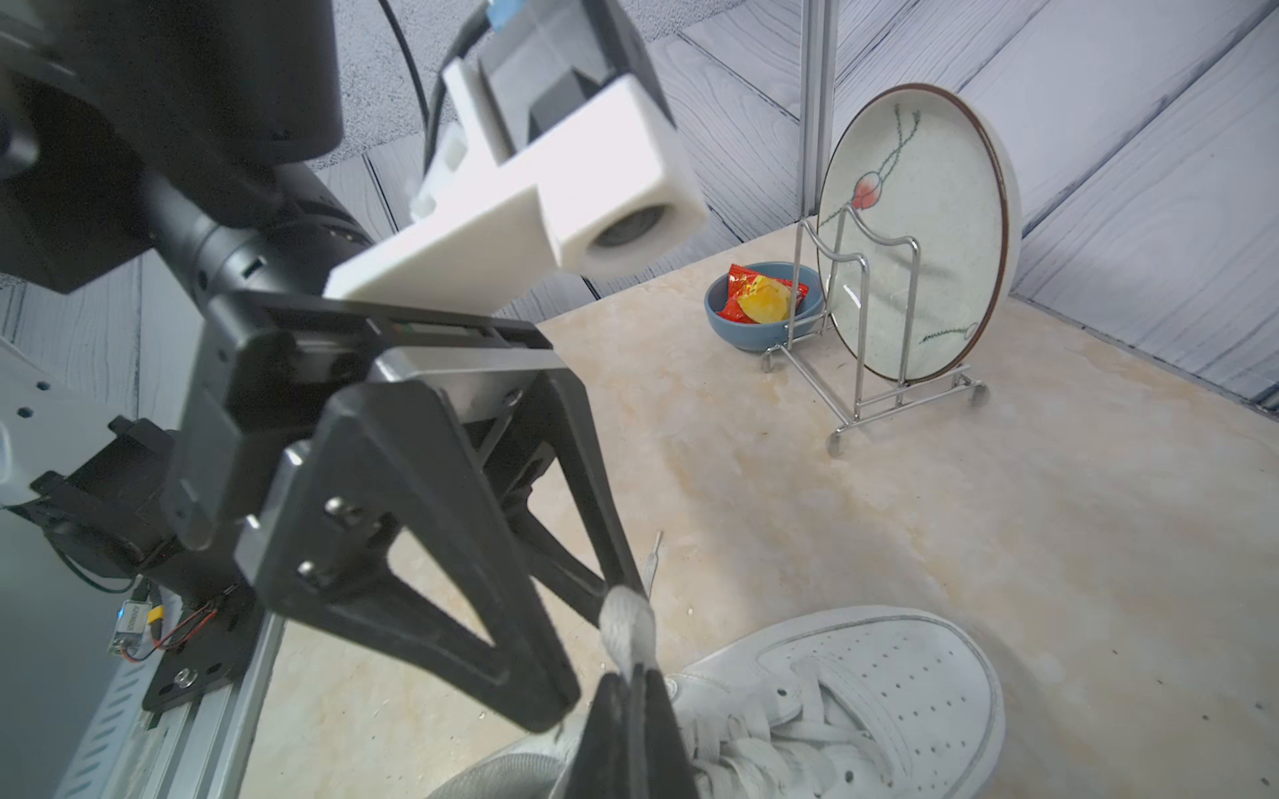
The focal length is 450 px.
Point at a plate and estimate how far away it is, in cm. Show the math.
Location: (921, 168)
Edges: (878, 95), (968, 351)
Apparent span = √((968 − 878)² + (351 − 95)²) = 271 px
Actual span ≈ 15.9 cm
Depth = focal length × actual span ÷ apparent span = 450 × 15.9 ÷ 271 = 26.4 cm
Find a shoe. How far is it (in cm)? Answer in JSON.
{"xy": [850, 703], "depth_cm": 18.4}
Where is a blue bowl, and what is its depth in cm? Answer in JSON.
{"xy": [748, 337], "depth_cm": 41.9}
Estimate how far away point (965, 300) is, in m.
0.26
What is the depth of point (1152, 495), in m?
0.27
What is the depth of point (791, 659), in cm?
21.2
